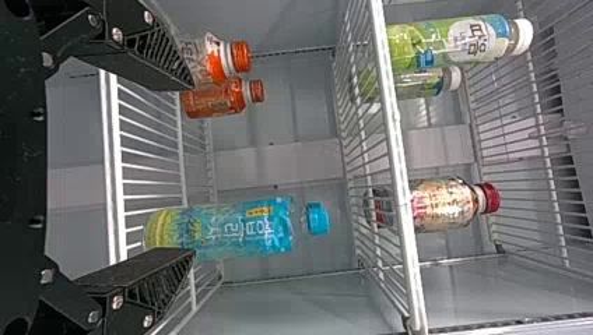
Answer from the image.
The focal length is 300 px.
Input: Which is farther away in this picture, the spot at (108, 292) or the spot at (541, 302)? Tell me briefly.
Output: It would be the spot at (541, 302).
Input: Of the spot at (154, 71) and the spot at (406, 87), which has the smaller depth? Tell me briefly.
Output: The spot at (154, 71), by the look of it.
Input: How far is the spot at (235, 299) away from the spot at (406, 87)? Measure in cm. A rough figure will do. Tell me briefly.
Output: About 45 cm.
Input: Who is nearer to the camera, the spot at (235, 299) or the spot at (151, 42)? Tell me briefly.
Output: The spot at (151, 42) is in front.
